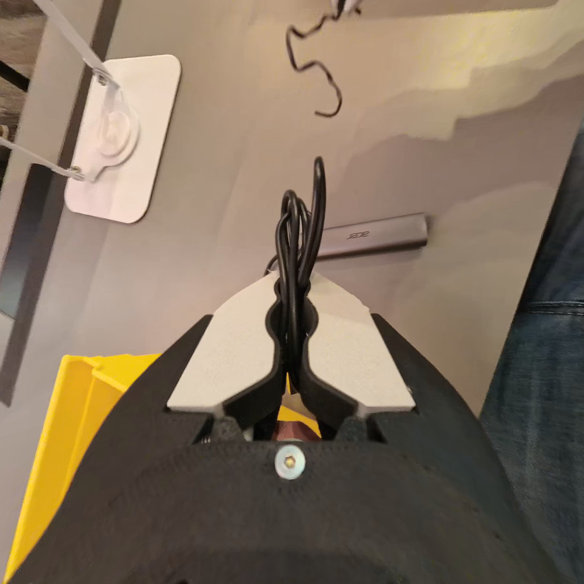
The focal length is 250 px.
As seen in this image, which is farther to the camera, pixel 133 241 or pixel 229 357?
pixel 133 241

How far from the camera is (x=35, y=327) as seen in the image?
0.380 meters

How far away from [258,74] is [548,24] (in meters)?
0.259

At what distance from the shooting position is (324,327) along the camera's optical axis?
0.287 feet

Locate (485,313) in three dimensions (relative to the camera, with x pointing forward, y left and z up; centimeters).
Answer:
(19.7, -15.6, -1.8)

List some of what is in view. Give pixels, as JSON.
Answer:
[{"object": "bundled black usb cable", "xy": [295, 252]}]

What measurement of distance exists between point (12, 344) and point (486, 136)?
26.58 inches

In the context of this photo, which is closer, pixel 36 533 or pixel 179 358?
pixel 179 358

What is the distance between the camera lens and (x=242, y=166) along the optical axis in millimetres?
280

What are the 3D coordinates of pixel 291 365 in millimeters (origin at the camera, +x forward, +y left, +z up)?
(100, 0, -30)

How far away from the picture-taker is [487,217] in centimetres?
20.1

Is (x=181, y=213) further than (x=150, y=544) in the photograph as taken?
Yes

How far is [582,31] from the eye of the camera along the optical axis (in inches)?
7.41

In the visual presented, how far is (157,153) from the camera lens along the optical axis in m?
0.319

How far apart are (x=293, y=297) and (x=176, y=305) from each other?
0.240 meters

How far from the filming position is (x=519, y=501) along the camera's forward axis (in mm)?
190

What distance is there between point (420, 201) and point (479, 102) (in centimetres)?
9.2

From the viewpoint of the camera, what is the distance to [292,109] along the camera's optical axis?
10.39 inches
